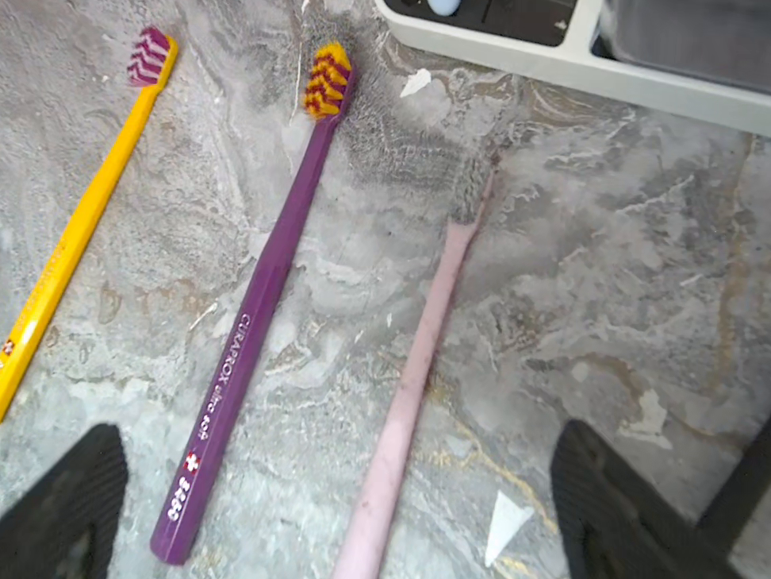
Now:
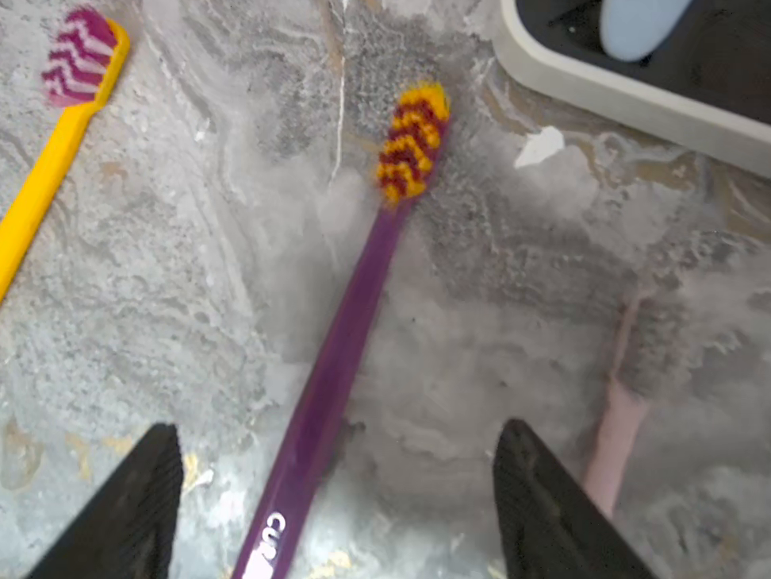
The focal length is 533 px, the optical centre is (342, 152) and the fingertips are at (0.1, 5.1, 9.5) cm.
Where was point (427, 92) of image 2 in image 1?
[332, 49]
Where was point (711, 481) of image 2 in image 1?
[518, 285]
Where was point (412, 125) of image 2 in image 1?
[322, 69]
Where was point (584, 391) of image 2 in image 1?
[439, 233]
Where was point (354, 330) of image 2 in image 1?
[298, 204]
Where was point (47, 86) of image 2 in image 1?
[130, 76]
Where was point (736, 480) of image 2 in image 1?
[534, 283]
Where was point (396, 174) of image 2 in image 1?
[313, 99]
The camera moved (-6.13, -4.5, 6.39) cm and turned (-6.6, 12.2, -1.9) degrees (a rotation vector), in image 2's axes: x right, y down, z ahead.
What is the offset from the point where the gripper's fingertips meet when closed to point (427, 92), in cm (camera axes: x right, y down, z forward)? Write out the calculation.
Same point in image 1: (332, 49)
Lens distortion: small
Corrected for the turn = (332, 49) rotated by (6.6, -12.2, 1.9) degrees = (219, -23)
Shift in x = 219 - 427 = -208 px
Pixels from centre = 219 - 342 = -123 px
Depth = (focal length * move right - pixels from centre * move ahead) / shift = (533 * (-6.13) - (-123) * 6.39) / (-208) = (-3267.29 - (-785.97)) / (-208) = -2481.32 / (-208) = 11.9 cm
Right of the camera = (x - centre x) * depth / focal length = (427 - 342) * 11.9 / 533 = 1.9 cm
Down from the camera = (y - centre y) * depth / focal length = (92 - 152) * 11.9 / 533 = -1.3 cm
Offset = (right, down, depth) - fingertips = (1.9, -1.3, 11.9) - (0.1, 5.1, 9.5) = (1.8, -6.4, 2.4) cm
Would closing now pinch that exact spot? no
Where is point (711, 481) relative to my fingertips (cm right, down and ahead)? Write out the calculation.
Same point in image 1: (518, 285)
Lens distortion: small
Corrected for the turn = (518, 285) rotated by (6.6, -12.2, 1.9) degrees = (393, 220)
Shift in x = 393 - 711 = -318 px
Pixels from centre = 393 - 342 = 51 px
Depth = (focal length * move right - pixels from centre * move ahead) / shift = (533 * (-6.13) - 51 * 6.39) / (-318) = (-3267.29 - 325.89) / (-318) = -3593.18 / (-318) = 11.3 cm
Right of the camera ~ 7.9 cm
Down from the camera ~ 6.5 cm
Offset = (right, down, depth) - fingertips = (7.9, 6.5, 11.3) - (0.1, 5.1, 9.5) = (7.8, 1.4, 1.8) cm
Would closing now pinch that exact spot? no
